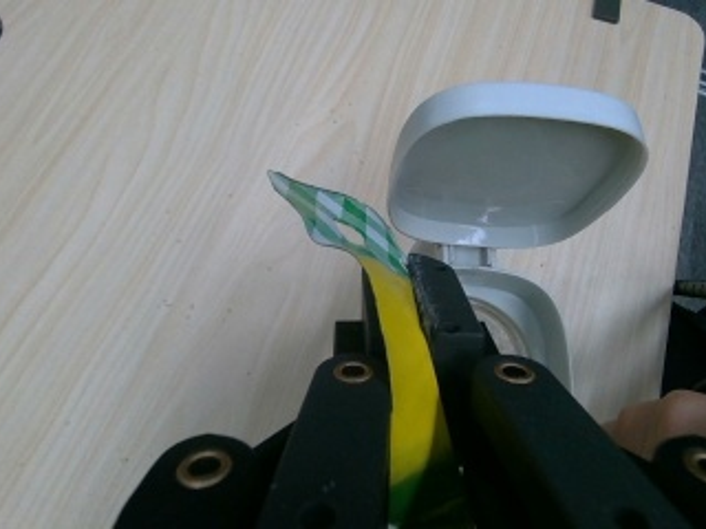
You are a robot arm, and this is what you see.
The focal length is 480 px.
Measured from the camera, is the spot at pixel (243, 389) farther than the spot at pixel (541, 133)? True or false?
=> true
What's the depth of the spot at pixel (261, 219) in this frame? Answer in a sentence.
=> Its depth is about 12.0 inches.
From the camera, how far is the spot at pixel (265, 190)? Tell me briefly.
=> Estimated at 12.3 inches.
